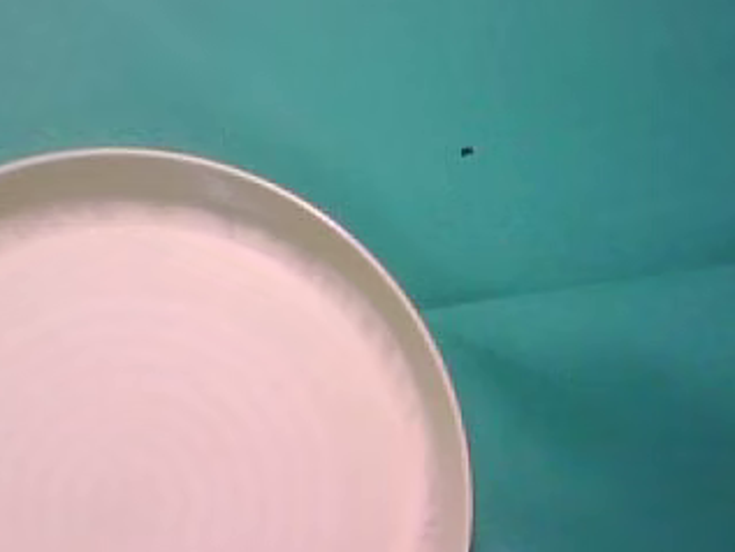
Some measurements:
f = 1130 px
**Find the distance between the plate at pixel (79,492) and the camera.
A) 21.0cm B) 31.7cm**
B)

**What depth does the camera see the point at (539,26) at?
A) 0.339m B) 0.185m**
A)

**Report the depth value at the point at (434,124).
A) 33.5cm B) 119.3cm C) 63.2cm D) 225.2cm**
A)

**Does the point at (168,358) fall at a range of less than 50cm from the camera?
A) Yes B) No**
A)

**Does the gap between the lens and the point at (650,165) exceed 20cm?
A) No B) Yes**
B)

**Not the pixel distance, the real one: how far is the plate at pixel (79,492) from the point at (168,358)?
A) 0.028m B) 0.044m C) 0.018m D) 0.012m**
B)

